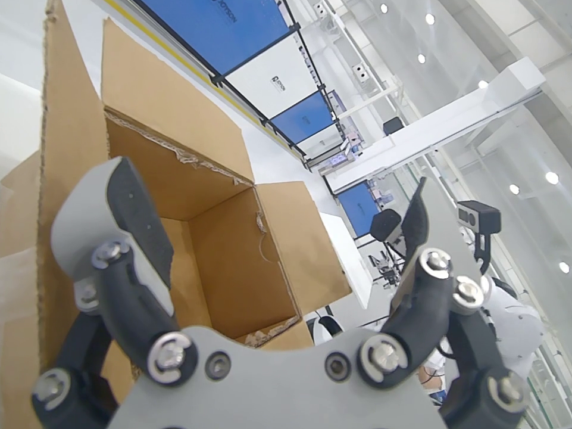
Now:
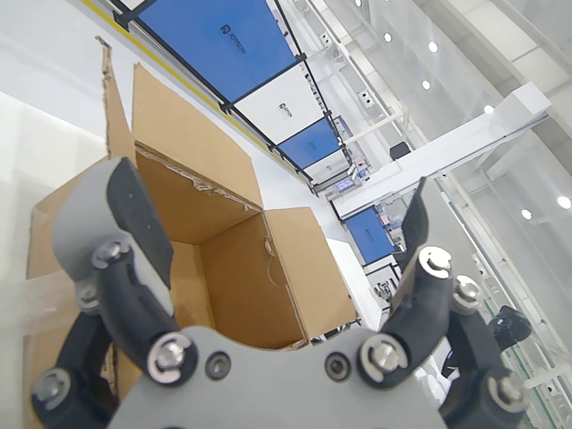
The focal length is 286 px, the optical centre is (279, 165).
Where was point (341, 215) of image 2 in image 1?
[334, 190]
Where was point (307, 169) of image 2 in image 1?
[300, 144]
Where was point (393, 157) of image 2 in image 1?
[386, 132]
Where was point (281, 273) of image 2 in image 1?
[273, 250]
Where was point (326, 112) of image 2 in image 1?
[320, 86]
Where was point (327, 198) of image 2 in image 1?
[319, 172]
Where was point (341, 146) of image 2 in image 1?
[335, 121]
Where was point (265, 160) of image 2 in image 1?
[258, 135]
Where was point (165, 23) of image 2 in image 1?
out of view
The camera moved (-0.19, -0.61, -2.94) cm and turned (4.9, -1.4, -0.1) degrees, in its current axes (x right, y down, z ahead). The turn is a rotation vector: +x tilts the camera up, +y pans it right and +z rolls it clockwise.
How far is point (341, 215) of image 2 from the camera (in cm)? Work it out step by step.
Match in image 1: (334, 190)
Lens distortion: small
Corrected for the turn = (334, 190) rotated by (-4.9, 1.4, 0.1) degrees = (342, 215)
Shift in x = 342 − 341 = 1 px, too small to triangulate
Estimated depth ≈ 641.2 cm
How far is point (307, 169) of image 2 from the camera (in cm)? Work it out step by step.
Match in image 1: (300, 144)
Lens distortion: small
Corrected for the turn = (300, 144) rotated by (-4.9, 1.4, 0.1) degrees = (307, 169)
Shift in x = 307 − 307 = 0 px, too small to triangulate
Estimated depth ≈ 548.2 cm
